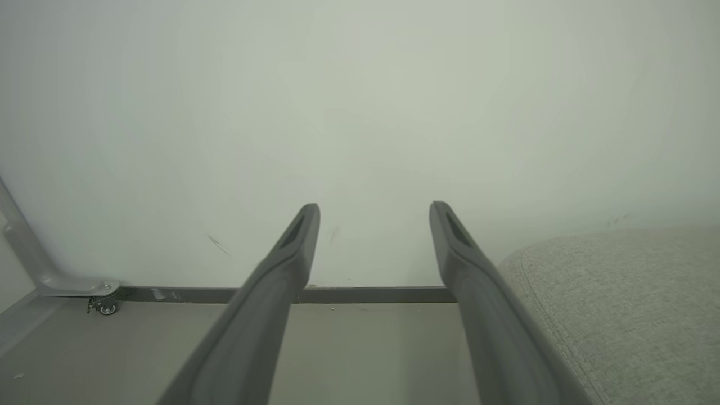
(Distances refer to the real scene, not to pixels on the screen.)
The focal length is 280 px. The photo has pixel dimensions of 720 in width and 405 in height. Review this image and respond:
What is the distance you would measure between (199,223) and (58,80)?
1.160 ft

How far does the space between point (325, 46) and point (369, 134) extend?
0.482 feet

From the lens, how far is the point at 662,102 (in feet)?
1.369

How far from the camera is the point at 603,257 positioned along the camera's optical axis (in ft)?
0.825

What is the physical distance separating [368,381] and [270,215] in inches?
14.82

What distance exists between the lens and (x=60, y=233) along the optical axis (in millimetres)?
647

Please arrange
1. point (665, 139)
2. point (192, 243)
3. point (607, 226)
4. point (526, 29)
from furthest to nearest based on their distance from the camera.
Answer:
point (192, 243)
point (607, 226)
point (665, 139)
point (526, 29)

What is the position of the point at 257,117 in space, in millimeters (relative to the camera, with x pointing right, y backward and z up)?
(-183, -485, 184)

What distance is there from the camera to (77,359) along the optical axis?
1.899 feet

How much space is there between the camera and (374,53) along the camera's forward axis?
0.424 meters

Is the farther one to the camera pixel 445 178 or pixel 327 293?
pixel 327 293

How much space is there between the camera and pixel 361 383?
0.521 m

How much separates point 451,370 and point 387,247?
26.7 cm

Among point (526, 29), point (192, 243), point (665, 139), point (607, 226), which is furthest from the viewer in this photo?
point (192, 243)

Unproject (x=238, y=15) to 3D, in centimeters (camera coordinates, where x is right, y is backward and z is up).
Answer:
(-18.7, -41.4, 31.3)

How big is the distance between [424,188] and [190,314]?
0.630m

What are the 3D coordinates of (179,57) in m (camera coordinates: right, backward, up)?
(-0.300, -0.448, 0.272)

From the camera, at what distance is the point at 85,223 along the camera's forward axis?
62.5 cm

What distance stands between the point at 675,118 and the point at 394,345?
62.5 cm

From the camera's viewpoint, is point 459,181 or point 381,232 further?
point 381,232

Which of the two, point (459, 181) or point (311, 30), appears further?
point (459, 181)

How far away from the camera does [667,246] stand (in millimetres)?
248

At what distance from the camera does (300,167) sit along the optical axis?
20.64 inches
